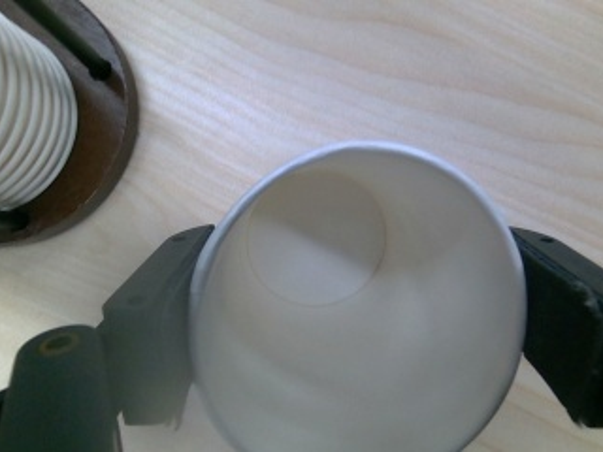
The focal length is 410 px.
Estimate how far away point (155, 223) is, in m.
0.163
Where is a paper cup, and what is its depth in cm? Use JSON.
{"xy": [357, 289], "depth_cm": 16.4}
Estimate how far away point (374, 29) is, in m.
0.170
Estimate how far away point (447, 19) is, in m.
0.171
